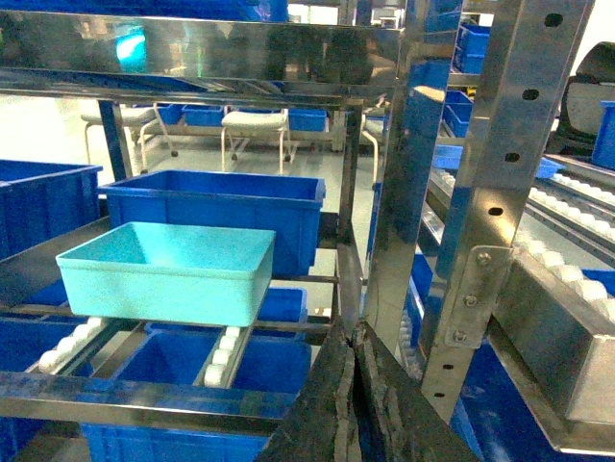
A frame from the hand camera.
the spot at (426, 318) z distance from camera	45.2 cm
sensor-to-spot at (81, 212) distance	107.6 cm
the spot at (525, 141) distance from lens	31.6 cm
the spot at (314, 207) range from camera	80.3 cm
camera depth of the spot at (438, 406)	47.1 cm
